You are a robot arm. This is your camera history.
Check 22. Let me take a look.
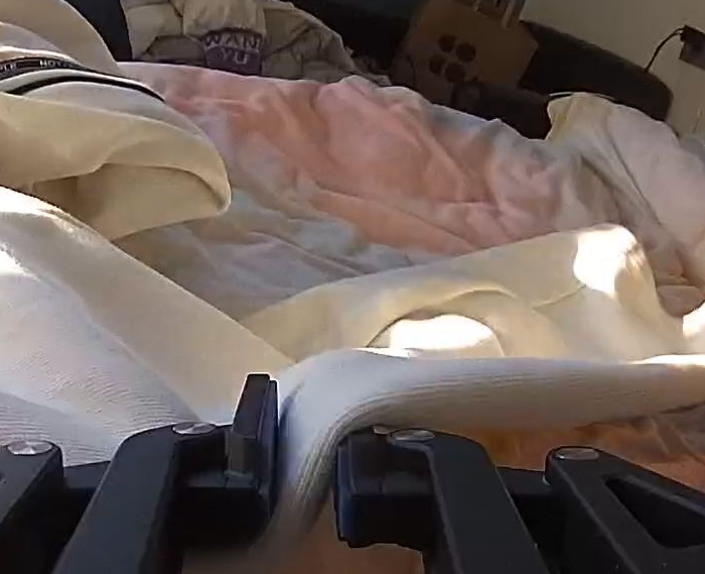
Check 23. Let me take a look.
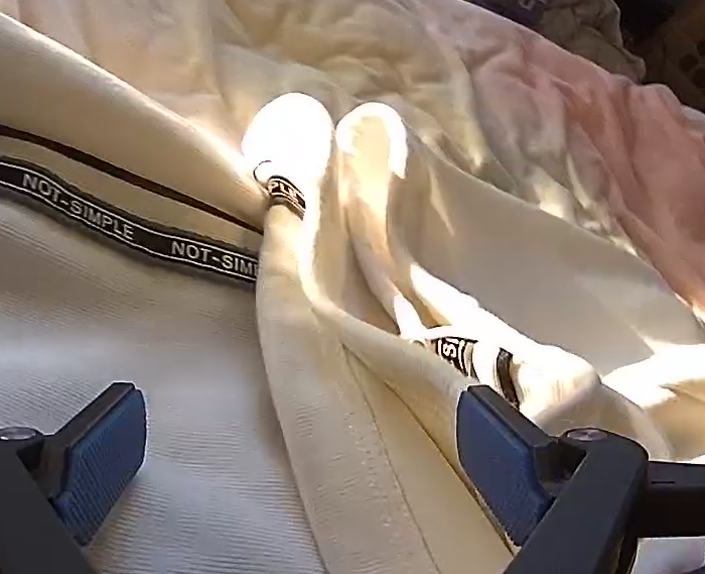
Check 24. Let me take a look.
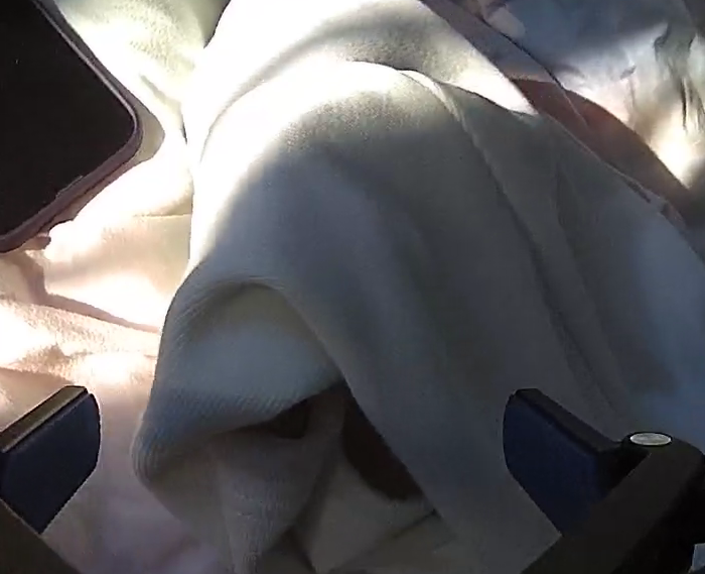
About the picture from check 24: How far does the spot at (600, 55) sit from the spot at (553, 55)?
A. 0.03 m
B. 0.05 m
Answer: B
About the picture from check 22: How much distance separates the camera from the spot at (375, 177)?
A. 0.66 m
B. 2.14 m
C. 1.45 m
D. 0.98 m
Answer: A
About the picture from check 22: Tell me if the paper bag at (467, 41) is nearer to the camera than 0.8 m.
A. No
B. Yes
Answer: A
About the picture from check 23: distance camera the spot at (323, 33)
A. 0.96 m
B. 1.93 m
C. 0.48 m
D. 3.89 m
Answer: C
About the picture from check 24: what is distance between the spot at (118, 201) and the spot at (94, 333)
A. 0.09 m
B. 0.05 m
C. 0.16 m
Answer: B
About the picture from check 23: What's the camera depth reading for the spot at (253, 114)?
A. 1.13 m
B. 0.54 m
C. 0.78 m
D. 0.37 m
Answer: D
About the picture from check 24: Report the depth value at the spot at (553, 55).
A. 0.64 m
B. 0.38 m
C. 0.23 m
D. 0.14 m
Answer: A
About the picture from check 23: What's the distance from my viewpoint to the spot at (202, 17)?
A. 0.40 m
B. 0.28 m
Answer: A
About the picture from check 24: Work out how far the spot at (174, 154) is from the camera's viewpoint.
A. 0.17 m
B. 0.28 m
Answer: B
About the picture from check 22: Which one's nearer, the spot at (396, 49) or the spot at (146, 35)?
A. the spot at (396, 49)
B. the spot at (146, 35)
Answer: B
